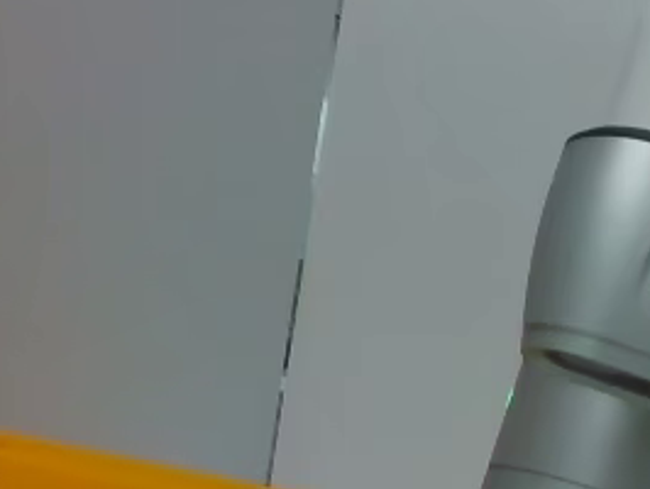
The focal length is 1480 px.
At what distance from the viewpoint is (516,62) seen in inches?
33.87

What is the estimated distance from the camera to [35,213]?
2.180 feet

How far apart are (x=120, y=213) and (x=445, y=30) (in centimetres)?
25.2

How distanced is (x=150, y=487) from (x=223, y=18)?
305 mm

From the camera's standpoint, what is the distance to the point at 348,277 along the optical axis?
0.89m

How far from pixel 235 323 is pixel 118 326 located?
118 millimetres

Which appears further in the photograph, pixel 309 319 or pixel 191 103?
pixel 309 319

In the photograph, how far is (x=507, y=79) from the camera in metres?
0.86

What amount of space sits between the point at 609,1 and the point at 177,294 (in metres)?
0.29

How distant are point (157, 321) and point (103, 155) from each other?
0.10 m

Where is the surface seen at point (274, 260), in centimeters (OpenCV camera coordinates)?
(-2.9, 0.9, 87.5)

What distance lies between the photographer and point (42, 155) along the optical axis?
26.14 inches

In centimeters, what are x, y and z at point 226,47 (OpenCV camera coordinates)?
(-5.2, -10.4, 79.8)

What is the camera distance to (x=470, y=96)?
868 mm

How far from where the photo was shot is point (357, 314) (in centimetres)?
88.3

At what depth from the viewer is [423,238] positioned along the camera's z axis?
87.2 centimetres

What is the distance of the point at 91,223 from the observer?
70.3 cm

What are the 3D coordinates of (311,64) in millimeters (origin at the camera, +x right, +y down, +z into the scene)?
(-8, -106, 886)

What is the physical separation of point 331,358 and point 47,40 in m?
0.30
